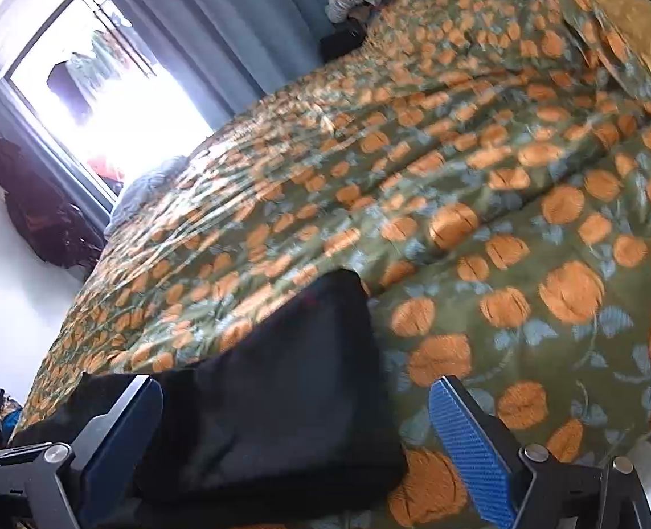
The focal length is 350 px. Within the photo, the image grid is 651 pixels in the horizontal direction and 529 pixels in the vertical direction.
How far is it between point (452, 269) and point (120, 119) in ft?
11.007

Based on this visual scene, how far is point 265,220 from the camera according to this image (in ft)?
1.725

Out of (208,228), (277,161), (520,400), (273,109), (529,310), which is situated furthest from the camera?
(273,109)

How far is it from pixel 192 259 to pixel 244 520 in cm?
44.3

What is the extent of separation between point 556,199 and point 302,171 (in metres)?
0.391

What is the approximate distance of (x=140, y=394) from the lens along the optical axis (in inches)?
3.63

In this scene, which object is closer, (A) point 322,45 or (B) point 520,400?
(B) point 520,400

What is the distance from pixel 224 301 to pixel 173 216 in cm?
55.6

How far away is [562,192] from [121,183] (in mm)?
3547

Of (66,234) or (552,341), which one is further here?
(66,234)

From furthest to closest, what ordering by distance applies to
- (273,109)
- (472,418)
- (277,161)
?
(273,109) > (277,161) > (472,418)

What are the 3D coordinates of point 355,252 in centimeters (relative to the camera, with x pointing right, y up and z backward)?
(2.9, 1.2, -34.5)

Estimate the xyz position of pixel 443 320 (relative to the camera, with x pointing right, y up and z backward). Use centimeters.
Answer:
(8.3, -3.8, -23.5)

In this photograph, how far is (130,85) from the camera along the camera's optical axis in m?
2.444

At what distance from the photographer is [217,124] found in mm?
2301

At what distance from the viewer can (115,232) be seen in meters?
1.394

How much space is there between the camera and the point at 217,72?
2092 mm

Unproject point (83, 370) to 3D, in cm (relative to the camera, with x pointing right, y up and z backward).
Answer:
(-44.7, -19.4, -51.7)

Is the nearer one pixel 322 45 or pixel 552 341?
pixel 552 341

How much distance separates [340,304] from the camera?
240 millimetres

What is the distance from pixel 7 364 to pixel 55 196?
1254 millimetres

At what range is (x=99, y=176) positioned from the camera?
2.679m

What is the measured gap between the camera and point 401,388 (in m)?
0.214
